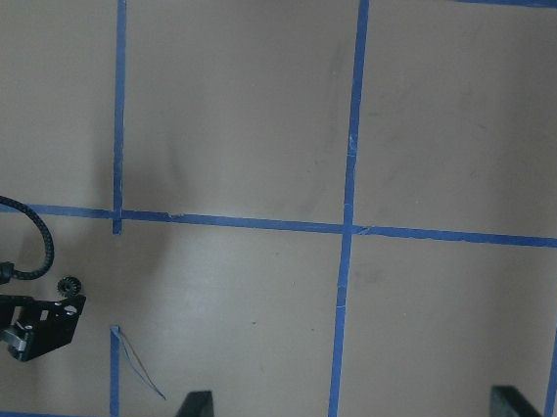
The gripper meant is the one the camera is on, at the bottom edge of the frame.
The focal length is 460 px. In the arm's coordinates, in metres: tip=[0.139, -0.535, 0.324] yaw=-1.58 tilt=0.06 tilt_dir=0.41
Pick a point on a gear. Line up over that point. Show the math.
Gear: at (69, 286)
Where the gripper would land: (335, 271)
Error right in the image ≈ -0.289 m
Error up in the image ≈ -0.011 m
Image right, in the arm's axes = (cos(yaw), sin(yaw)) = (cos(-1.58), sin(-1.58)) = (-0.009, -1.000)
Image up, in the arm's axes = (-sin(yaw), cos(yaw)) = (1.000, -0.009)
Move = error right × image right + error up × image up = -0.289 × (-0.009, -1.000) + (-0.011) × (1.000, -0.009) = (-0.008, 0.289) m
Goal = tip + move = (0.139, -0.535) + (-0.008, 0.289) = (0.131, -0.246) m
Distance to move = √((-0.008)² + 0.289²) = 0.289 m
Lined up already (within 0.02 m)? 0.289 ≥ 0.02, so no
